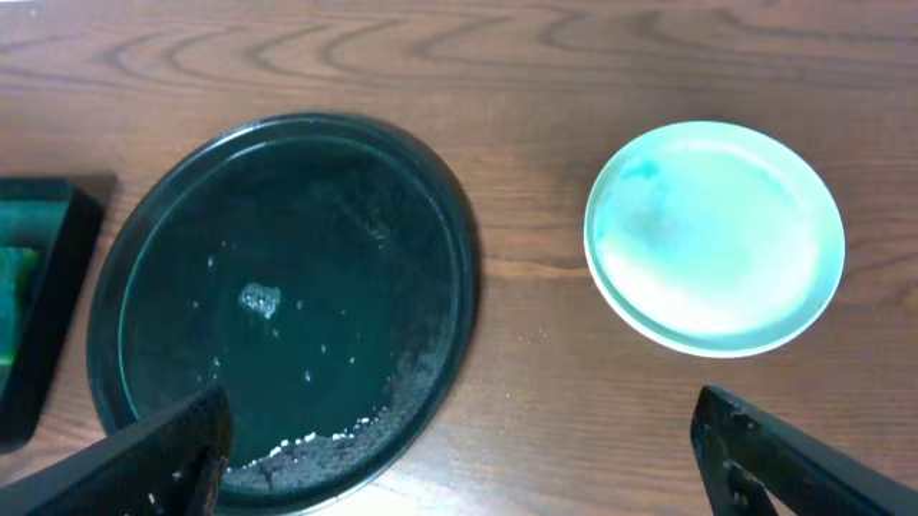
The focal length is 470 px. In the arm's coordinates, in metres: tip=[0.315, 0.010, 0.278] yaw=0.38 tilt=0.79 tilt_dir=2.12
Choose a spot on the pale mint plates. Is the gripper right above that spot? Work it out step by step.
Pale mint plates: at (713, 235)
Spot straight below the gripper: (516, 424)
Gap right in the picture ≈ 0.163 m
Gap up in the picture ≈ 0.144 m
Picture right, in the arm's axes = (cos(yaw), sin(yaw)) = (cos(0.38), sin(0.38)) = (0.929, 0.371)
Picture up, in the arm's axes = (-sin(yaw), cos(yaw)) = (-0.371, 0.929)
Move = gap right * picture right + gap up * picture up = 0.163 * (0.929, 0.371) + 0.144 * (-0.371, 0.929) = (0.098, 0.194) m
New position = tip + move = (0.315, 0.010) + (0.098, 0.194) = (0.413, 0.204) m
Distance to move = sqrt(0.098^2 + 0.194^2) = 0.217 m
Lined up (within 0.02 m)? 0.217 >= 0.02, so no
